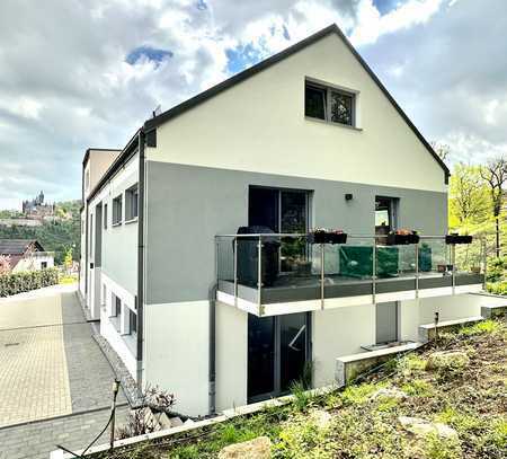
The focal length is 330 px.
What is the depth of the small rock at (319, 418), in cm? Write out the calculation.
Edges: (310, 417), (332, 417)
Actual size ≈ 31.1 cm
Size in the image = 332 − 310 = 22 px
Distance from the camera = focal length × actual size / size in the image = 330 × 31.1 / 22 = 466.5 cm
